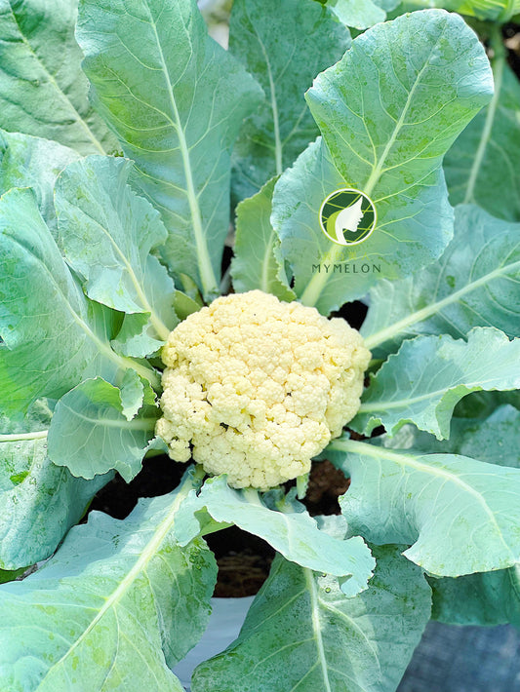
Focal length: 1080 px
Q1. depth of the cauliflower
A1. About 69.8 cm

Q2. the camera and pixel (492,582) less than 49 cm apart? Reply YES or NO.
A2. NO

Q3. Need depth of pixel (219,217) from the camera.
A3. About 76.7 cm

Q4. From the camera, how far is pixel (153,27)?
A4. About 66.1 cm

